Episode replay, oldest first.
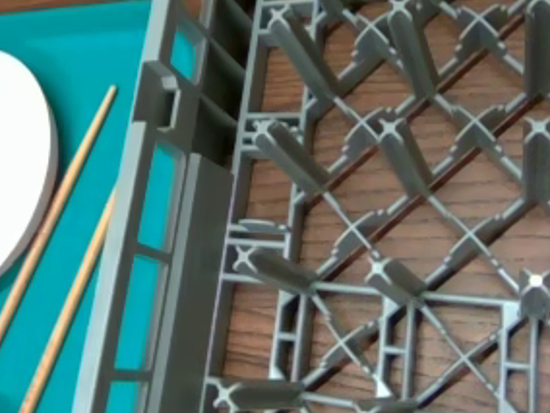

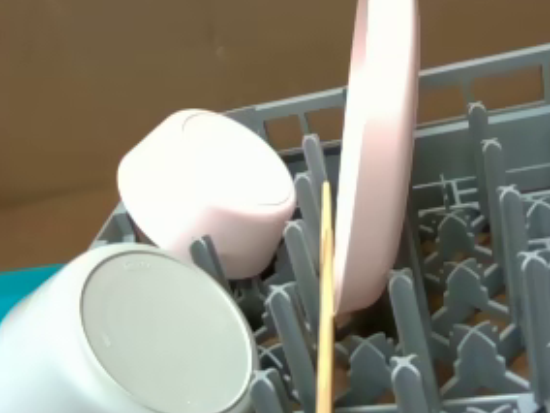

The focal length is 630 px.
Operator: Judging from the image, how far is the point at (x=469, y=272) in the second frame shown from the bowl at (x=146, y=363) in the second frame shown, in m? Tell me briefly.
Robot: It comes to 0.191 metres.
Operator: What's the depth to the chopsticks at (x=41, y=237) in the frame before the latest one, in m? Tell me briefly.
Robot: Roughly 0.394 metres.
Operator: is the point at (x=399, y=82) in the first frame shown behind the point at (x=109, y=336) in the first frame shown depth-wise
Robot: yes
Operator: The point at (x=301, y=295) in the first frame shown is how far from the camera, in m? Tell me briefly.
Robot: Its depth is about 0.316 metres.
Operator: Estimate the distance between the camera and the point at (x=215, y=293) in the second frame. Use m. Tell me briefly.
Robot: Approximately 0.297 metres.
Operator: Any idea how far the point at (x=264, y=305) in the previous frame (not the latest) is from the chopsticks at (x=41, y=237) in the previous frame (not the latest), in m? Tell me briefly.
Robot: Estimated: 0.160 metres.
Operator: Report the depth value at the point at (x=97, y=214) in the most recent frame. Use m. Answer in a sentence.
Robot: The point at (x=97, y=214) in the most recent frame sits about 0.640 metres away.
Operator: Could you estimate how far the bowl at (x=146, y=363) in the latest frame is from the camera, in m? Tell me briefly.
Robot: About 0.243 metres from the camera.
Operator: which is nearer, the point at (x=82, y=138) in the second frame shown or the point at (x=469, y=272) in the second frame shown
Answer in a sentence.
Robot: The point at (x=469, y=272) in the second frame shown is in front.
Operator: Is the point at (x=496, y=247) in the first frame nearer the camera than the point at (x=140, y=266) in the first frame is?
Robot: yes
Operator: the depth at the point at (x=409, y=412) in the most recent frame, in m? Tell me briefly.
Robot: Estimated at 0.225 metres.
